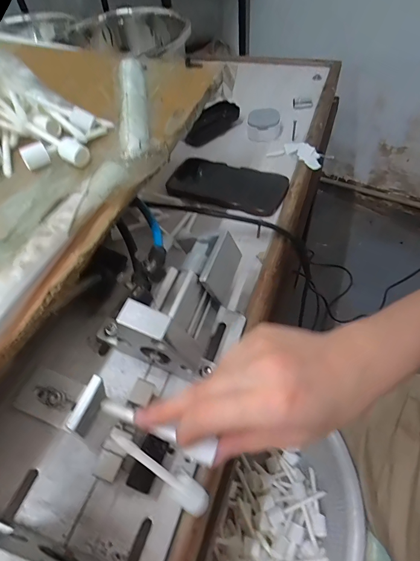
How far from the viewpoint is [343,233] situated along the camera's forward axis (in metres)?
1.372

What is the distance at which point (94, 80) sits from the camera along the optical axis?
1.256 feet

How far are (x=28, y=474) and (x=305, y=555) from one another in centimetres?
37.0

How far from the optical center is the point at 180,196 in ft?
1.636

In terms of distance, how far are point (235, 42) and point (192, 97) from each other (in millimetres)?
1205

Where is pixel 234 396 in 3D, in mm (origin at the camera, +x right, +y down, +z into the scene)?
(14, 65, 192)

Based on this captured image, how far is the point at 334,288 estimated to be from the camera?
1264 mm

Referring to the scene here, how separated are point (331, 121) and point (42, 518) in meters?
0.804

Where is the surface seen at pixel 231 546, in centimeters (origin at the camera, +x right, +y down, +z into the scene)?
(2.7, 33.9, 43.4)

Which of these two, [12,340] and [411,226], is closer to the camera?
[12,340]

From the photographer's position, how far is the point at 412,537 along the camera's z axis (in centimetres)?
34.1

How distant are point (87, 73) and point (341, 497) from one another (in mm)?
610

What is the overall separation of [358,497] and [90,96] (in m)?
0.545

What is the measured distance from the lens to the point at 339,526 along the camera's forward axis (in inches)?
17.25

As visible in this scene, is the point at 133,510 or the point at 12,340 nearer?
the point at 12,340

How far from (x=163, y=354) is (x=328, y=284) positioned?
43.42 inches

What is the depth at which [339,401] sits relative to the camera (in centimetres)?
20.0

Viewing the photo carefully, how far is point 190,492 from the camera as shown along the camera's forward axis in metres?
0.245

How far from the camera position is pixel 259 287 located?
374mm

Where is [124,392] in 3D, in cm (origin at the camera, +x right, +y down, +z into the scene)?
(-7.2, 9.4, 28.7)

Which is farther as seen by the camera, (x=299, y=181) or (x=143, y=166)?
(x=299, y=181)

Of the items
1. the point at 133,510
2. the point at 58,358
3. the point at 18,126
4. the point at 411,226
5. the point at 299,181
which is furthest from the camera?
the point at 411,226

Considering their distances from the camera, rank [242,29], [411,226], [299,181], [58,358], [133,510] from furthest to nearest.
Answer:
[411,226], [242,29], [299,181], [58,358], [133,510]
